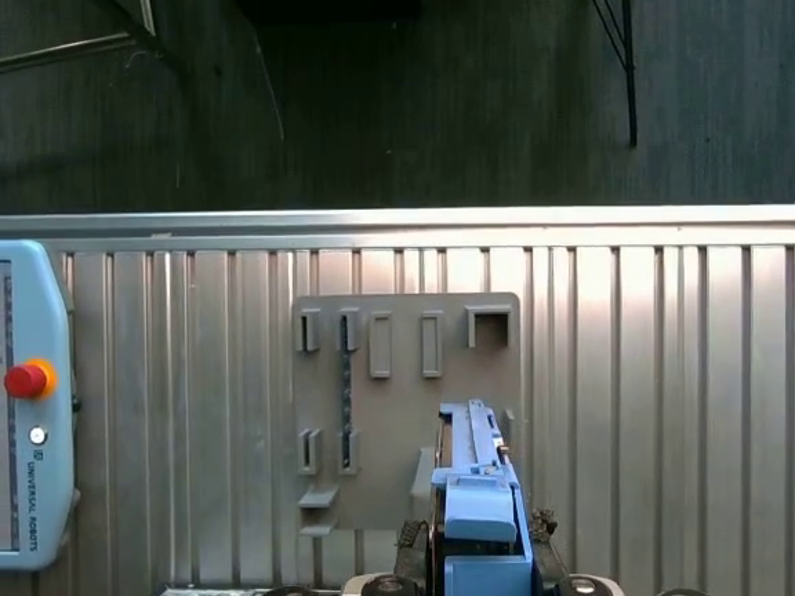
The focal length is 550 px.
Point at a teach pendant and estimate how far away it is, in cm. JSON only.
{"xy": [28, 406], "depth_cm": 47.0}
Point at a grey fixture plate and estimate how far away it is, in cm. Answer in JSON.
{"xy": [406, 392], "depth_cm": 49.4}
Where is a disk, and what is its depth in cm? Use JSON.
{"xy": [474, 529], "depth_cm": 13.2}
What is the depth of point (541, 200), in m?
1.265
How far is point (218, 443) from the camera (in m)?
0.511
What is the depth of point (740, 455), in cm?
49.5
